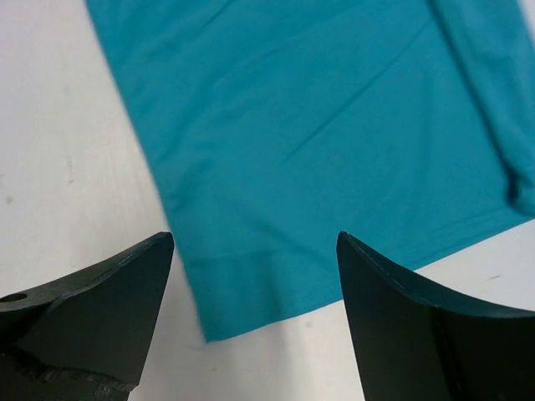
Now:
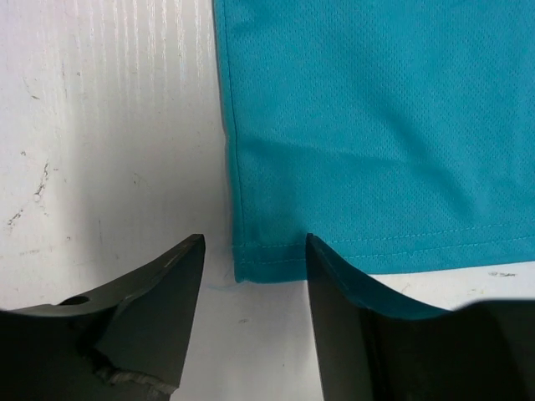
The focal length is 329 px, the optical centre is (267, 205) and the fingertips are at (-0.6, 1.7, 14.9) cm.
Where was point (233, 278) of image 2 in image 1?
[203, 341]
